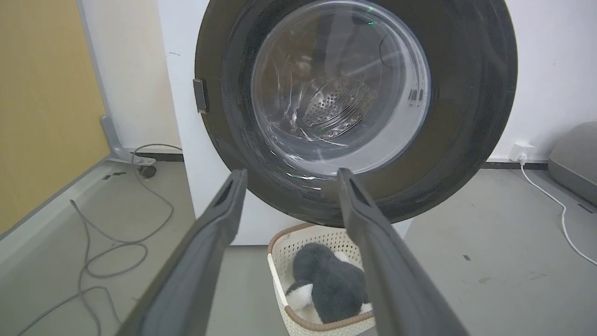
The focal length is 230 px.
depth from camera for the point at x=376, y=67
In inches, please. The point at x=376, y=67 sits about 18.4 in away.
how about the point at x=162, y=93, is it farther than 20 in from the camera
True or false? true
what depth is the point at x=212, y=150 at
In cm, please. I'd estimate 50.9 cm.
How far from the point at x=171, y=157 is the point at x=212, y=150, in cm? About 73.7 cm apart.
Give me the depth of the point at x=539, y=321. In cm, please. Depth: 54.0 cm.
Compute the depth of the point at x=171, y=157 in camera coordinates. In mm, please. About 1112 mm from the camera.
